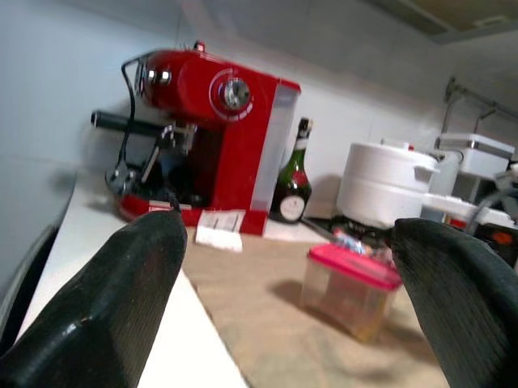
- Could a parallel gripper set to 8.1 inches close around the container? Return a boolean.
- True
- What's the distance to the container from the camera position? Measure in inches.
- 12.2 inches
